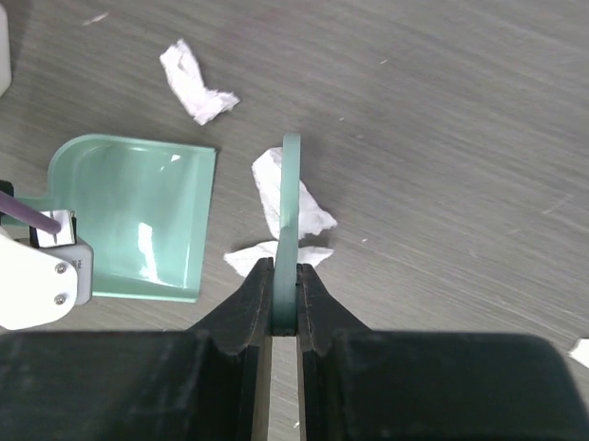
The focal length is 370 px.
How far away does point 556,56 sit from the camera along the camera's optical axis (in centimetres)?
29.9

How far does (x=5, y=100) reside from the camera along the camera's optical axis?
34.3 centimetres

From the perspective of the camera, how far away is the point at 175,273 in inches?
13.85

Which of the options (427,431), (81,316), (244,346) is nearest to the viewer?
(427,431)

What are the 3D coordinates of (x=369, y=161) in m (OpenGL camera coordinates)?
(0.065, 0.051, -0.323)

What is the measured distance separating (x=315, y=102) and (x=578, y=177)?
0.23m

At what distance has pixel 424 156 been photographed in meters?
0.32

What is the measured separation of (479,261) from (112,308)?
1.139 ft

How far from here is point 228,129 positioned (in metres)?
0.33

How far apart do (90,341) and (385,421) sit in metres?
0.03

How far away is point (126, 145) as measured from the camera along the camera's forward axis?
328mm

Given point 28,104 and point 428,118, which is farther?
point 28,104

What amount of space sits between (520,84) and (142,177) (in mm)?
334

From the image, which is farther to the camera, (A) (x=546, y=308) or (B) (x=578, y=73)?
(A) (x=546, y=308)

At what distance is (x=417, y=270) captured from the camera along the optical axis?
0.33 m

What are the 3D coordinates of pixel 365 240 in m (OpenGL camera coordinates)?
(0.063, -0.018, -0.332)

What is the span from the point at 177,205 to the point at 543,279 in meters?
0.33

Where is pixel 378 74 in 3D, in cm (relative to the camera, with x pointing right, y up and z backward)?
(7.1, 12.3, -31.2)

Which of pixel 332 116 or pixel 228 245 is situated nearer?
pixel 332 116

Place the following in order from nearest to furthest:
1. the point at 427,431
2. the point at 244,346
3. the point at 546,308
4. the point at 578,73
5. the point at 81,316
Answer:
the point at 427,431
the point at 244,346
the point at 578,73
the point at 546,308
the point at 81,316

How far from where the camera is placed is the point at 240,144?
0.33 m

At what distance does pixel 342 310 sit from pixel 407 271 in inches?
10.16

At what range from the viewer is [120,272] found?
1.162 feet
